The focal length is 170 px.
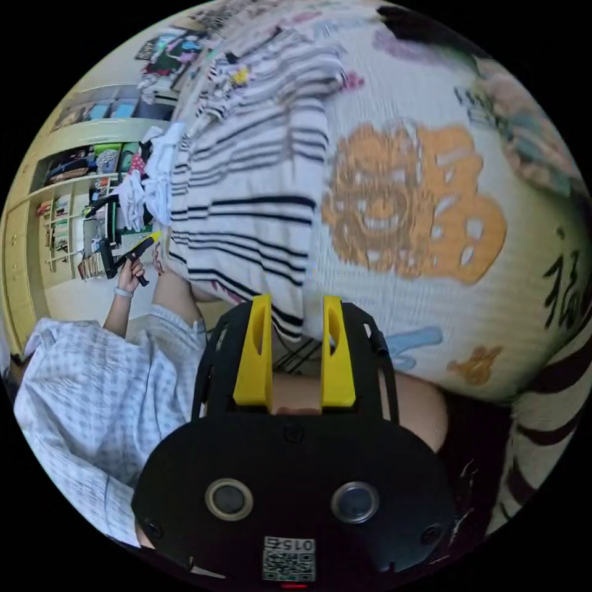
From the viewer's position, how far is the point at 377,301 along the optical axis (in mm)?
151

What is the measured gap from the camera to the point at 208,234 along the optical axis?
0.920ft

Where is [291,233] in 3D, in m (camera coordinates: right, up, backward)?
(-0.007, 0.076, -0.187)

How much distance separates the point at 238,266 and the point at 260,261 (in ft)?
0.166

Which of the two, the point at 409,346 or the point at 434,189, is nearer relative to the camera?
the point at 434,189

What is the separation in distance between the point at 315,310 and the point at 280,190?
0.486 ft

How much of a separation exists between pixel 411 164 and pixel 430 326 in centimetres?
14.1

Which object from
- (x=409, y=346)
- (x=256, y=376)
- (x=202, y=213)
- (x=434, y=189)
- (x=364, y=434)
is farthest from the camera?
(x=202, y=213)

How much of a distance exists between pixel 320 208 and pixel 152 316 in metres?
0.617

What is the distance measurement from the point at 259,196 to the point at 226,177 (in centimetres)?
8.9

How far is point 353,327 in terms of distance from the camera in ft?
0.292

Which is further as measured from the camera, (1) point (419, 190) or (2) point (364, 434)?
(1) point (419, 190)

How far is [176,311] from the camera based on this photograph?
479 millimetres

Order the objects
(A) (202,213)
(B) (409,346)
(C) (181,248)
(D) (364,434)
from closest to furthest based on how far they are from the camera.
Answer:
(D) (364,434)
(B) (409,346)
(A) (202,213)
(C) (181,248)

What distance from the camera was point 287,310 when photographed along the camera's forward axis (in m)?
0.221

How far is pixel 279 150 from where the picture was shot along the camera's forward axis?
0.166m

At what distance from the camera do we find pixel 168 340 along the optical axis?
412mm

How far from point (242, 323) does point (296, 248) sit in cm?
12.3

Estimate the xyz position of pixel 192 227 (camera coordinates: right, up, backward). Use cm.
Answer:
(-22.7, 15.7, -31.5)

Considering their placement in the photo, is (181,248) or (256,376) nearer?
(256,376)

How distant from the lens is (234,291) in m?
0.279

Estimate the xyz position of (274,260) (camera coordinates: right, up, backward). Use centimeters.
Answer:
(-3.0, 5.0, -21.2)

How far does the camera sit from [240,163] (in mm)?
201
